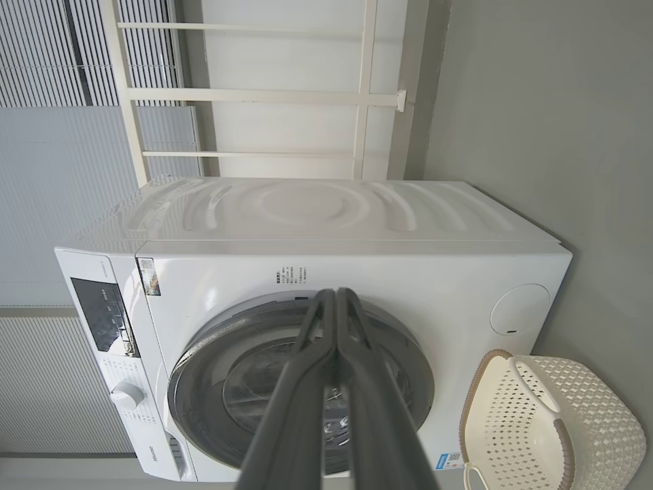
How far from the camera would you say point 8,306 is?
145.5 cm.
What is the depth value of point 75,37?
107.5 cm.
What distance is point 360,75 from the camera at?
109.3 cm.
Camera distance of point 31,49?
107.5 cm.
Give me the range from the camera to point 235,131.
117.3 cm.
distance from camera to point 335,55?
110.0 cm.
